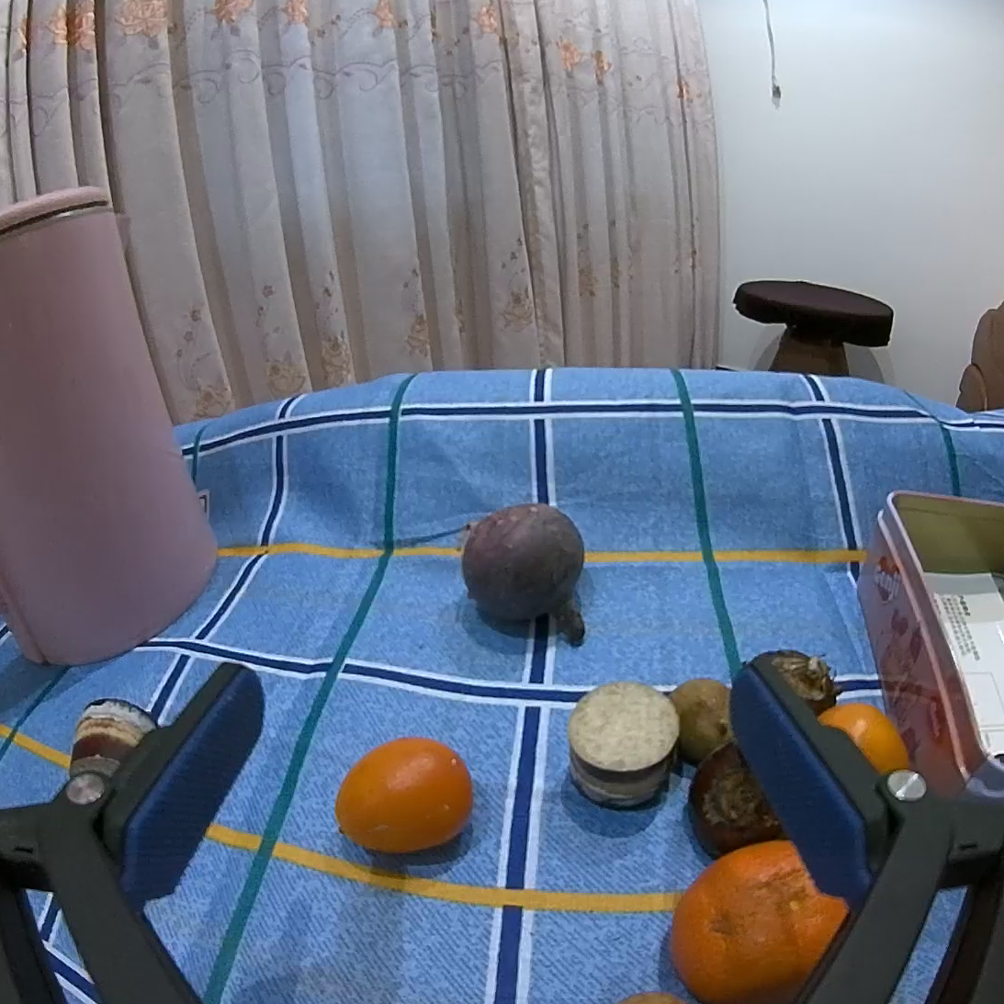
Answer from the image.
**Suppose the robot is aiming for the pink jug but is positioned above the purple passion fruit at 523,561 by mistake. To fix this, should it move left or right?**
Left.

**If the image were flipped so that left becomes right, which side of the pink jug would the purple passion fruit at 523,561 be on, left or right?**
Left.

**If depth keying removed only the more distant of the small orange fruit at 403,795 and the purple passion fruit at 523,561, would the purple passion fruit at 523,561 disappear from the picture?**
Yes.

